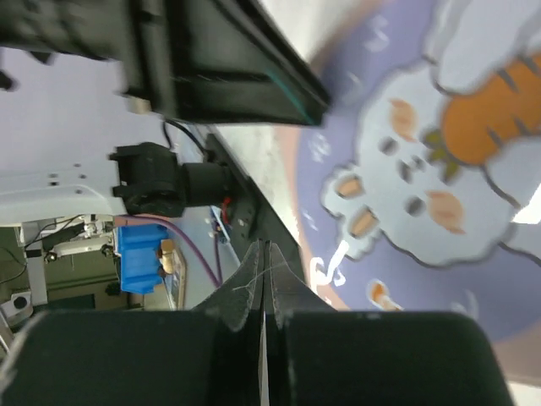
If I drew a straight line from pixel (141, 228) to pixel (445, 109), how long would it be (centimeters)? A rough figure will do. 85 centimeters.
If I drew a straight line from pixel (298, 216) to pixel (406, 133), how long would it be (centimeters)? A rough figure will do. 10 centimeters.
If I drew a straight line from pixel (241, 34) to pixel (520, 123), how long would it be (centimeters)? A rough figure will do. 12 centimeters.
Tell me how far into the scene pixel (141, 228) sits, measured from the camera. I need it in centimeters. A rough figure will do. 87 centimeters.
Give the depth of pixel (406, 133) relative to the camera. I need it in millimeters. 150 millimeters.
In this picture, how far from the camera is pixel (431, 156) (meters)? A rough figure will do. 0.14 meters.
